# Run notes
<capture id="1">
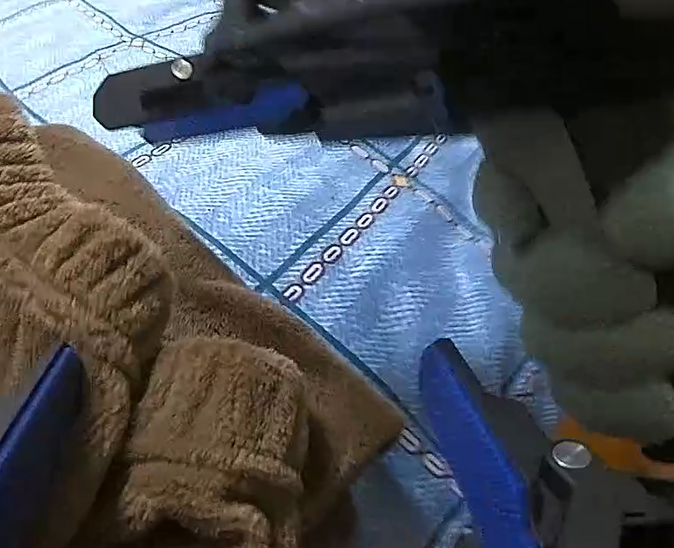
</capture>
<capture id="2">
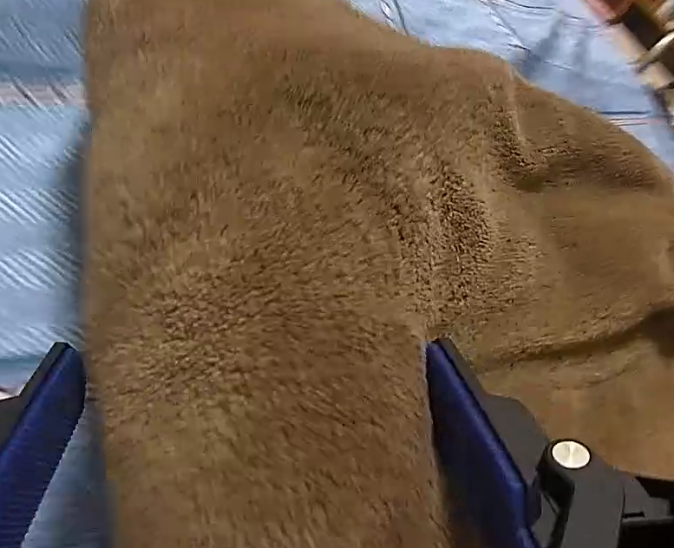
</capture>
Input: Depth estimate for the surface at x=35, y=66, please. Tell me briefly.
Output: 195 mm, roughly.
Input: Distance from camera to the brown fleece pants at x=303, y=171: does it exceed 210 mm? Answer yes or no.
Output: No.
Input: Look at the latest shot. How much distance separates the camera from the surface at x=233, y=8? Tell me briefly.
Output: Roughly 132 mm from the viewpoint.
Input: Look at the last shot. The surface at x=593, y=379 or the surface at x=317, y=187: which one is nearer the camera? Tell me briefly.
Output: Going with the surface at x=317, y=187.
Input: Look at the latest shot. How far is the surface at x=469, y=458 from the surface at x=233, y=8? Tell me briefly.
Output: Just about 125 mm.
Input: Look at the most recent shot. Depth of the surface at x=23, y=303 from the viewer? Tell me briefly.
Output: It's 154 mm away.
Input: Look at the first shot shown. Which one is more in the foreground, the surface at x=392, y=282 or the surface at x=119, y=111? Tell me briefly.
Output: The closer one is the surface at x=119, y=111.
